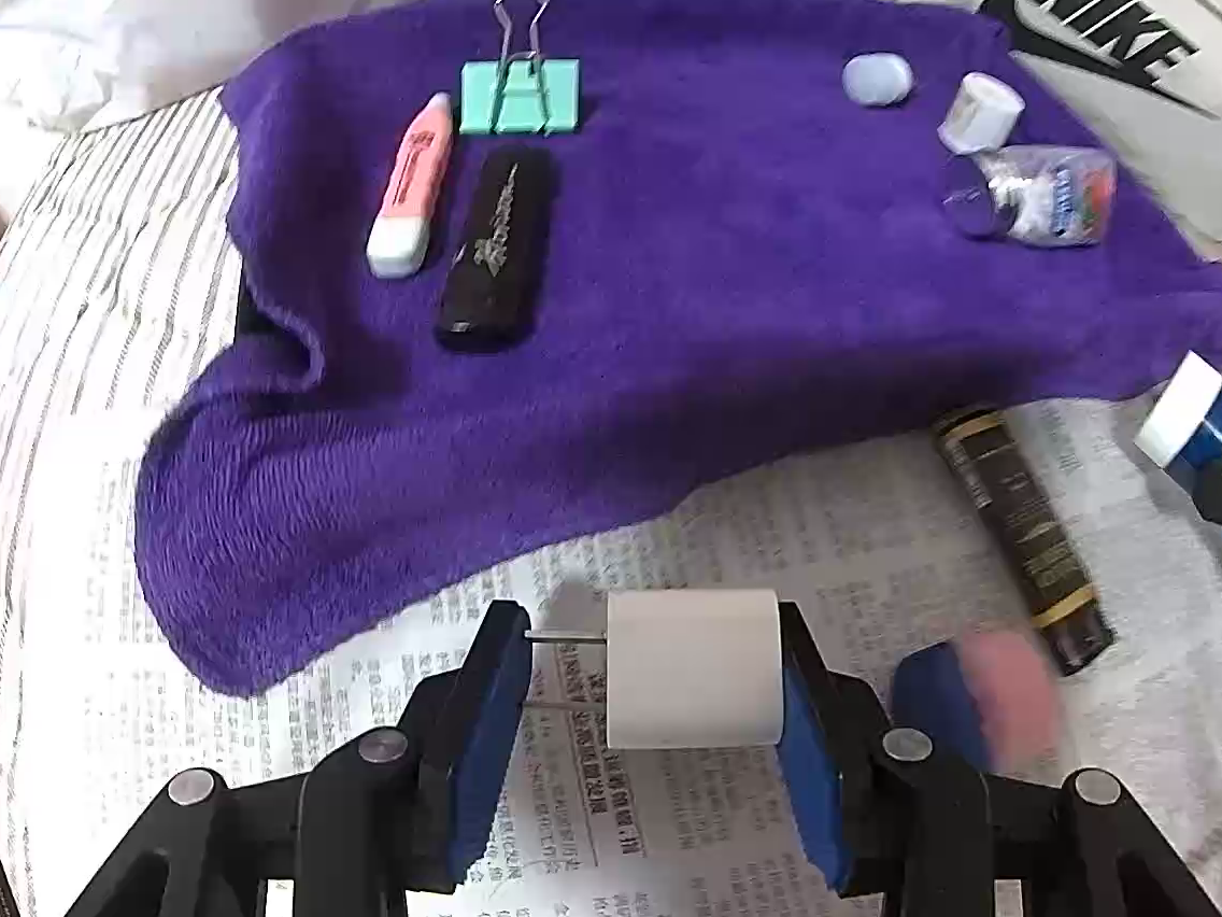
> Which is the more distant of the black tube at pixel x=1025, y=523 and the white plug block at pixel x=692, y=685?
The black tube is deeper.
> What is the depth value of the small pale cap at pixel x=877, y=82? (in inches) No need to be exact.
Looks like 9 in.
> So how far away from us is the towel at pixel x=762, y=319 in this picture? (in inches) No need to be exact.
The towel at pixel x=762, y=319 sits about 7 in away.
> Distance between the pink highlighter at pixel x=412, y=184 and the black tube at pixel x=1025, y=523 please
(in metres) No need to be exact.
That's roughly 0.20 m.
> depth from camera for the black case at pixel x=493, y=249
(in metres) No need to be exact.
It's roughly 0.17 m from the lens.
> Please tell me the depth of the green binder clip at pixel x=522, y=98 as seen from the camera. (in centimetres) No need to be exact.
The camera is 21 cm from the green binder clip at pixel x=522, y=98.
